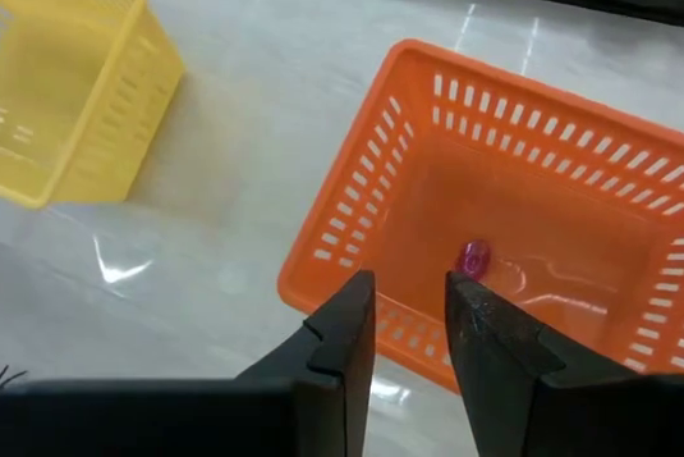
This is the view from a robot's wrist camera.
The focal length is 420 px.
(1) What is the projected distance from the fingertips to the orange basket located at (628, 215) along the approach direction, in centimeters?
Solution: ~8.6 centimeters
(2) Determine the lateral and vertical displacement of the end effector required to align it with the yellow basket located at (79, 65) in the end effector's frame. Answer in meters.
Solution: left 0.193 meters / up 0.059 meters
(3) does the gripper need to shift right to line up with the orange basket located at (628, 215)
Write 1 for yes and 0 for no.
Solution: 1
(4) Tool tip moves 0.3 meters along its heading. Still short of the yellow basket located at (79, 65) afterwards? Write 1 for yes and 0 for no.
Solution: 0
